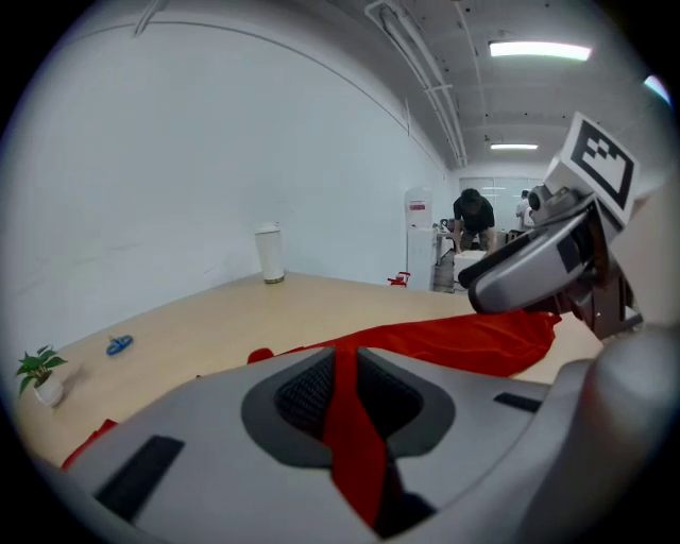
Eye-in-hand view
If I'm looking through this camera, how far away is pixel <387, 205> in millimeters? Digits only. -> 1397
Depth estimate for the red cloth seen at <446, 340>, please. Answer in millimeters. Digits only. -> 186
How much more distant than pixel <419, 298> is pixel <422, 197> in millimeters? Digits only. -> 1250
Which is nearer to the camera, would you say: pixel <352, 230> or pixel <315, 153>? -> pixel <315, 153>
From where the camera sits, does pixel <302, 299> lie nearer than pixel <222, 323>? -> Nope
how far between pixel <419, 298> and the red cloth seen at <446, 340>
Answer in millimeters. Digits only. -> 155
